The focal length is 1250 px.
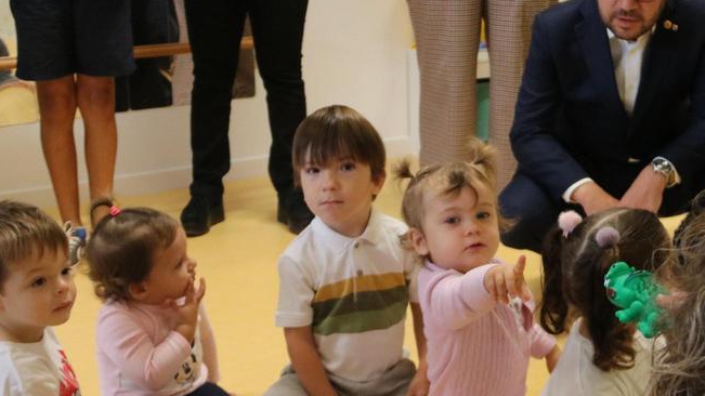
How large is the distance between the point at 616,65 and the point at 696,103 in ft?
0.72

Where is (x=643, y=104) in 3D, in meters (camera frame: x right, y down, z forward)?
(0.71, -0.23, 3.00)

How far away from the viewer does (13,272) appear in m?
2.13

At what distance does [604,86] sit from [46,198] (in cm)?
210

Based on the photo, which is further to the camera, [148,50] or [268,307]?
[148,50]

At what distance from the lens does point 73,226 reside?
370 cm

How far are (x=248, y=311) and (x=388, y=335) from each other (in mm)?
892

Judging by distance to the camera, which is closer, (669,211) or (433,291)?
(433,291)

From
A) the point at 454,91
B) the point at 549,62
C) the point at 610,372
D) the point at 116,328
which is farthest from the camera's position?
the point at 454,91

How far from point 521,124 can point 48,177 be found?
1.89 m

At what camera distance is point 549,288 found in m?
2.05

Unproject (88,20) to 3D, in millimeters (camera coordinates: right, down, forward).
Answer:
(-758, -511, 3659)

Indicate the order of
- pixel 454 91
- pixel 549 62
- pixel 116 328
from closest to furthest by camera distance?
pixel 116 328
pixel 549 62
pixel 454 91

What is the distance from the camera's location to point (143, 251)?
2267 mm

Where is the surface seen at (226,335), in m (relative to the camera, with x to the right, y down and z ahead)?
(-0.31, 0.34, 3.09)

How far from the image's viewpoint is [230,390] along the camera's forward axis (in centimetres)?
277

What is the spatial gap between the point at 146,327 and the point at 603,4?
53.6 inches

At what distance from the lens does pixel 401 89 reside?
4.71 meters

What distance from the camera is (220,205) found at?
4086 mm

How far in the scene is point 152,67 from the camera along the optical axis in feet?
14.2

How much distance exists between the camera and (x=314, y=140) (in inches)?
94.2

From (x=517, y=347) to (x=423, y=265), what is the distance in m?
0.23

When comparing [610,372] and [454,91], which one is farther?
[454,91]
